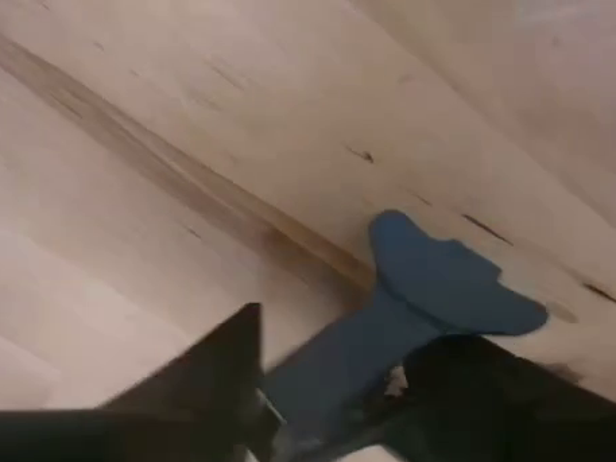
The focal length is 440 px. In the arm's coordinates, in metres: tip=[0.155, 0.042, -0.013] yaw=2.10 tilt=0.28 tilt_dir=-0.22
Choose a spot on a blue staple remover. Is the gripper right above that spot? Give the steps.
Blue staple remover: pixel (440, 288)
Spot straight below the gripper: (336, 319)
Gap right in the image ≈ 0.021 m
Gap up in the image ≈ 0.019 m
Image right, in the arm's axes = (cos(yaw), sin(yaw)) = (cos(2.10), sin(2.10)) = (-0.505, 0.863)
Image up, in the arm's axes = (-sin(yaw), cos(yaw)) = (-0.863, -0.505)
Move = gap right * image right + gap up * image up = 0.021 * (-0.505, 0.863) + 0.019 * (-0.863, -0.505) = (-0.027, 0.009) m
Target = tip + move = (0.155, 0.042) + (-0.027, 0.009) = (0.128, 0.051) m
Length of the move = sqrt((-0.027)^2 + 0.009^2) = 0.028 m
Lined up (within 0.02 m)? 0.028 >= 0.02, so no
